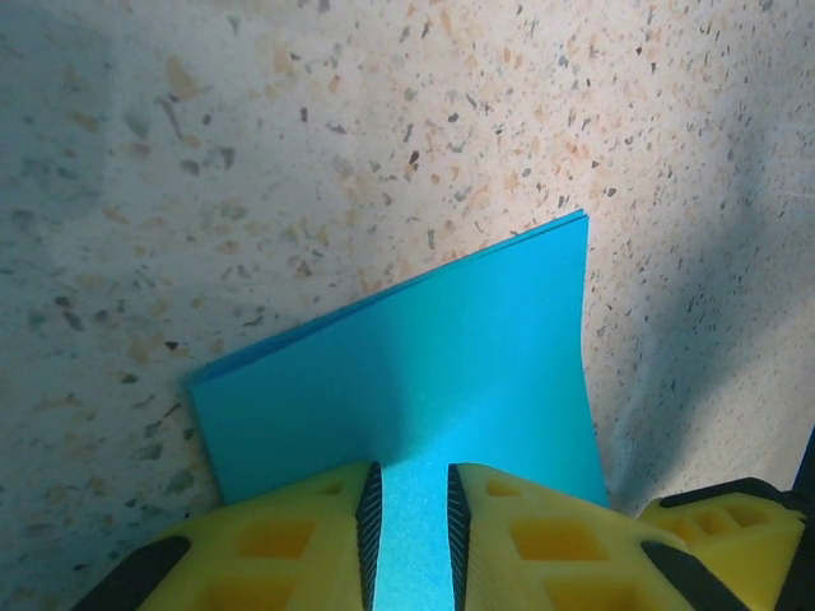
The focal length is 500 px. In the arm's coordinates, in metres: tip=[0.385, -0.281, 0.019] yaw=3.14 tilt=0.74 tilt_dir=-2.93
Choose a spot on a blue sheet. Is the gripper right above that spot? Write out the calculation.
Blue sheet: pixel (453, 365)
Going straight down, the gripper lands at: (387, 466)
Offset right in the picture: about 0.018 m
Offset up in the picture: about 0.017 m
Picture right, in the arm's axes = (cos(yaw), sin(yaw)) = (cos(3.14), sin(3.14)) = (-1.000, 0.002)
Picture up, in the arm's axes = (-sin(yaw), cos(yaw)) = (-0.002, -1.000)
Move = offset right * picture right + offset up * picture up = 0.018 * (-1.000, 0.002) + 0.017 * (-0.002, -1.000) = (-0.018, -0.017) m
Target = tip + move = (0.385, -0.281) + (-0.018, -0.017) = (0.367, -0.298) m
Length of the move = sqrt((-0.018)^2 + (-0.017)^2) = 0.025 m
Lined up (within 0.02 m)? 0.025 >= 0.02, so no
